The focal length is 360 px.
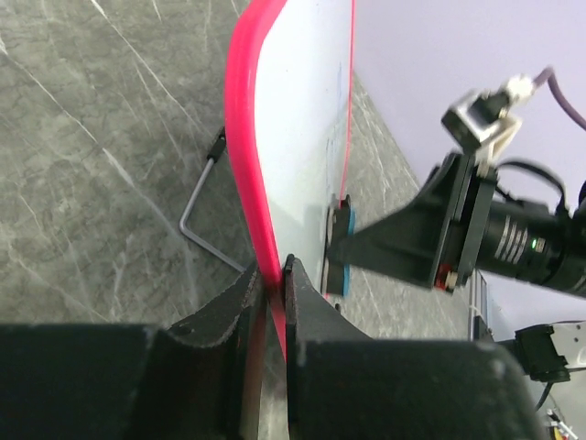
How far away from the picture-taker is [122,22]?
314mm

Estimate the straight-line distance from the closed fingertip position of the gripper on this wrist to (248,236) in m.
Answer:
0.186

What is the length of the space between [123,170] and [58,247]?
2.95 inches

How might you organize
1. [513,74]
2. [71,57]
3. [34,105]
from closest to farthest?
1. [34,105]
2. [71,57]
3. [513,74]

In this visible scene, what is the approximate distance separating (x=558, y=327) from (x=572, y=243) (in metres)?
0.437

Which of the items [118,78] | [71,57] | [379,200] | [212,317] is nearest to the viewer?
[212,317]

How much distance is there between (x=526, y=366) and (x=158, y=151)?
2.198ft

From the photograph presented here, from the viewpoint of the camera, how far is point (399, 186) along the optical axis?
2.290 ft

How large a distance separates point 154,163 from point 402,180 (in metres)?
0.557

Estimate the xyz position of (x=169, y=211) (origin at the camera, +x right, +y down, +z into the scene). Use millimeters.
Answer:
(-94, -9, 277)

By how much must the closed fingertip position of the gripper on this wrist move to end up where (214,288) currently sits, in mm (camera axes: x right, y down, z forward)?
(-54, 34, 132)

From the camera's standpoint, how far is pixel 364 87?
0.780 m

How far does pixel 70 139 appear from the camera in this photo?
239mm

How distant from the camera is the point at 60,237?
0.211 metres

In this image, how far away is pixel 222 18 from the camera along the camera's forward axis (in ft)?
1.448

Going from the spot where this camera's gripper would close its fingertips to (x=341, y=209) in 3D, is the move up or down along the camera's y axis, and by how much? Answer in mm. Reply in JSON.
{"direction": "up", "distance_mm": 28}

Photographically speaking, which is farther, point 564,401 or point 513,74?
point 564,401

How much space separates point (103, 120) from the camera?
26.2cm

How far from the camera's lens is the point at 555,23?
25.25 inches

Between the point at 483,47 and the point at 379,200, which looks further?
the point at 483,47

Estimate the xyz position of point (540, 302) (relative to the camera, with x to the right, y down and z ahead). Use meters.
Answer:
(0.613, 0.196, 0.873)

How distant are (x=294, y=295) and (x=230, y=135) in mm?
48

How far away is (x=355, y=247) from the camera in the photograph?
0.276 m

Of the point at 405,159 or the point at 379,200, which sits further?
the point at 405,159

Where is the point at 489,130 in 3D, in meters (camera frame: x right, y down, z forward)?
(0.150, -0.070, 0.270)

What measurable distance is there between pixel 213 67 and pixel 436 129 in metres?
0.580

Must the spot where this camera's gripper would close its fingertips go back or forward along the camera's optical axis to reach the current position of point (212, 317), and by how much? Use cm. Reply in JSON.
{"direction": "back", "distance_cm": 6.5}
